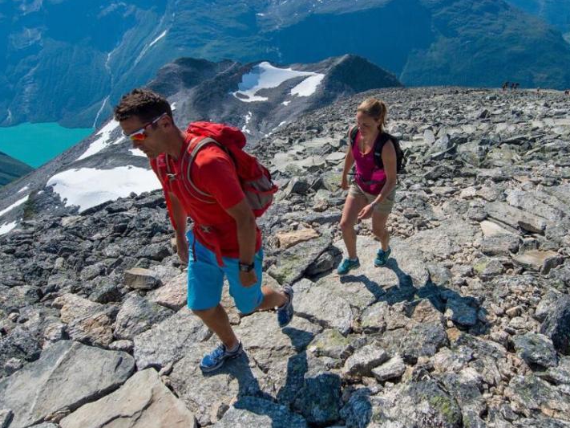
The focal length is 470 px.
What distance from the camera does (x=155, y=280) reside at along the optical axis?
8392mm

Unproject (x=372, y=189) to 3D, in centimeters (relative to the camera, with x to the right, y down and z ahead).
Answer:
(132, -37, 694)

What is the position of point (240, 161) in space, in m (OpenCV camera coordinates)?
(-0.44, -0.55, 4.87)

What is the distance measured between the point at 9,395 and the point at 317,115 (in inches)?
1614

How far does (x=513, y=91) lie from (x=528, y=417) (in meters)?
33.9

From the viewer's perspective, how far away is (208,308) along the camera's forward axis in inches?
218

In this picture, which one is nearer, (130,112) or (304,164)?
(130,112)

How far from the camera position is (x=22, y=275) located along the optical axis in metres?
9.71

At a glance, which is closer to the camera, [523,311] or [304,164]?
[523,311]

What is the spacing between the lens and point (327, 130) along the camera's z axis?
2731cm

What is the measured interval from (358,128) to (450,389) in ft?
12.0

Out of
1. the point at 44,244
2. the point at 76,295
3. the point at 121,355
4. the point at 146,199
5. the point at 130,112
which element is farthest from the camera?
the point at 146,199

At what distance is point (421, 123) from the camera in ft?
72.2

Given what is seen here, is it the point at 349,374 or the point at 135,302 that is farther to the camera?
the point at 135,302

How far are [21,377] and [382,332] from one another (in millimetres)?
4581

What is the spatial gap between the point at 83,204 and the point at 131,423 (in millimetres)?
53163

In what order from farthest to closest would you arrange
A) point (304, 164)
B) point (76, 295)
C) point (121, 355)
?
point (304, 164), point (76, 295), point (121, 355)

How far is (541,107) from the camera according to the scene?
2238 cm

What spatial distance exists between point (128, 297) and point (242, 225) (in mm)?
4110

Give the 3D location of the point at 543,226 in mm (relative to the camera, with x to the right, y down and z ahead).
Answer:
(4911, 227, 8512)

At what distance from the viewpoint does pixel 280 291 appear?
667cm

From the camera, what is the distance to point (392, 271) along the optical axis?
7740 mm

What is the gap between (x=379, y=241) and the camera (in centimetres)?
817
